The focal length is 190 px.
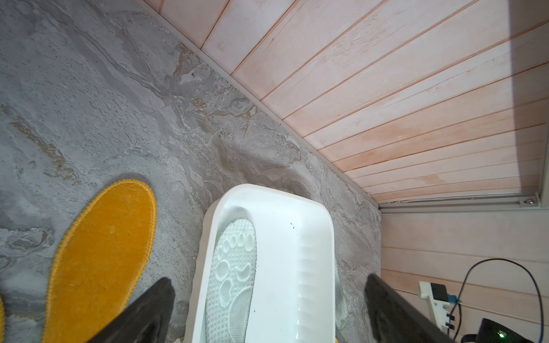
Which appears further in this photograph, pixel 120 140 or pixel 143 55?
pixel 143 55

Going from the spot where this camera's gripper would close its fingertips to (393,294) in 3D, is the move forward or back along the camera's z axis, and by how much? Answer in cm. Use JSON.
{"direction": "back", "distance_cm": 1.7}

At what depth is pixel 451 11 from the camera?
0.235 metres

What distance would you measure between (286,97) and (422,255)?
0.631 metres

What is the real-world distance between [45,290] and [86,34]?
26.0 cm

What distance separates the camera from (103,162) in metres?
0.219

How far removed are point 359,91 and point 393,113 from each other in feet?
0.288

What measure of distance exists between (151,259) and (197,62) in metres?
0.281

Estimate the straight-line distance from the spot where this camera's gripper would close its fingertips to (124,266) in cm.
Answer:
20.3

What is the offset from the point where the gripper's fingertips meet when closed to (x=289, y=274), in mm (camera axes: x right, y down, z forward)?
(37, 123, 265)

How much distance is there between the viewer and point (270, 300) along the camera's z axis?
0.322 metres

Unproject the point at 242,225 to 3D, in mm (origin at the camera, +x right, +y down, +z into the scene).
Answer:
(-42, 73, 298)

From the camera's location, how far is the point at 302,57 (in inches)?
12.49

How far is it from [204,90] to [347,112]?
0.914 feet

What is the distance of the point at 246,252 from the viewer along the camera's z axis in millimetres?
298

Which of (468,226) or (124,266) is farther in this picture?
(468,226)

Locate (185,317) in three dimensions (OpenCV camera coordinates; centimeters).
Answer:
(-10.9, 17.2, 24.8)

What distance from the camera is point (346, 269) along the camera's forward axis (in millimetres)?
498

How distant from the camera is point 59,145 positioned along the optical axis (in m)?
0.198

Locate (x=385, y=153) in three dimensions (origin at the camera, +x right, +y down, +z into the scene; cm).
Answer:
(29.1, -5.1, 48.1)

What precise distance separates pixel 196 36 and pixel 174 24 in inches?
1.35

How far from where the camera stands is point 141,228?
22.7 cm

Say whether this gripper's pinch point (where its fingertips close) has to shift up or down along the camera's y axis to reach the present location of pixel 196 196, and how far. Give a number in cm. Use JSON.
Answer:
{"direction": "up", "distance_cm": 2.2}

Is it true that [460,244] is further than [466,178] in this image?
Yes

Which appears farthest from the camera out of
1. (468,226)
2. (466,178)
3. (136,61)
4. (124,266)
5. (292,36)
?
(468,226)

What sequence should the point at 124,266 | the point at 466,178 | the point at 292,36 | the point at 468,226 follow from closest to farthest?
1. the point at 124,266
2. the point at 292,36
3. the point at 466,178
4. the point at 468,226

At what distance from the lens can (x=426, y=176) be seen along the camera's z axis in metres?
0.531
